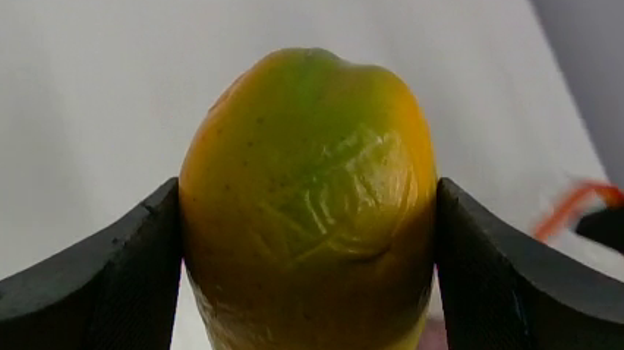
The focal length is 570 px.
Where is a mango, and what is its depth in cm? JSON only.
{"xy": [311, 242], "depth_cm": 11.2}
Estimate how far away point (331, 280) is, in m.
0.114
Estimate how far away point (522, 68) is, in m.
0.729
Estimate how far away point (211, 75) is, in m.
0.464
